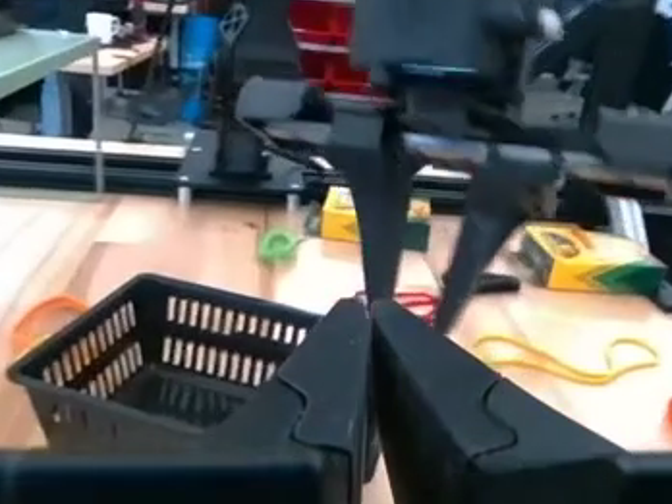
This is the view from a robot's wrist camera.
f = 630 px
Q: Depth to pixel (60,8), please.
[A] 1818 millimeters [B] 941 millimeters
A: [A] 1818 millimeters
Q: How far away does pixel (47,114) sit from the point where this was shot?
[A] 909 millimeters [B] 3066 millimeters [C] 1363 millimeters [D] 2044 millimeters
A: [D] 2044 millimeters
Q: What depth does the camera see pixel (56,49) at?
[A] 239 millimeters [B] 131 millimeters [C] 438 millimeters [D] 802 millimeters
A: [C] 438 millimeters
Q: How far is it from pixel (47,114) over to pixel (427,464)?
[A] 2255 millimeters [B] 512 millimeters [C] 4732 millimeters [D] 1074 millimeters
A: [A] 2255 millimeters
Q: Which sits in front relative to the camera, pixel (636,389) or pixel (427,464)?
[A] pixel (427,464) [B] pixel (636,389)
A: [A] pixel (427,464)
